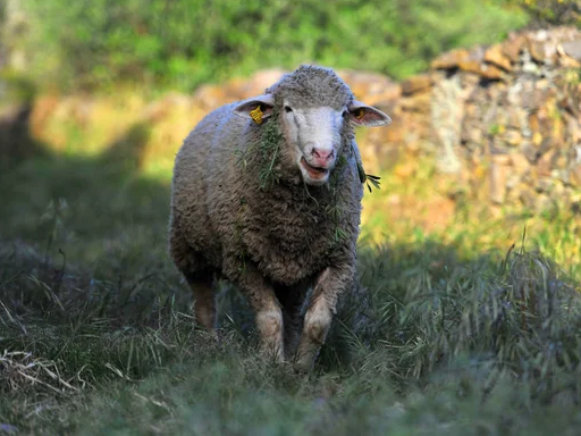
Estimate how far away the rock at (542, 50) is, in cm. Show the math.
Endpoints: (529, 52), (556, 52)
Real size ≈ 24.2 cm
Size in the image = 556 − 529 = 27 px
Focal length ≈ 1710 px
Distance from the camera = focal length × real size / size in the image = 1710 × 24.2 / 27 = 1532.7 cm
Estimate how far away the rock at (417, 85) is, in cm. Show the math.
Endpoints: (401, 88), (432, 78)
Real size ≈ 36.2 cm
Size in the image = √((432 − 401)² + (88 − 78)²) = 33 px
Distance from the camera = focal length × real size / size in the image = 1710 × 36.2 / 33 = 1875.8 cm
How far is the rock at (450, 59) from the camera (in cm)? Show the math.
Endpoints: (430, 65), (469, 54)
Real size ≈ 42.6 cm
Size in the image = √((469 − 430)² + (65 − 54)²) = 41 px
Distance from the camera = focal length × real size / size in the image = 1710 × 42.6 / 41 = 1776.7 cm
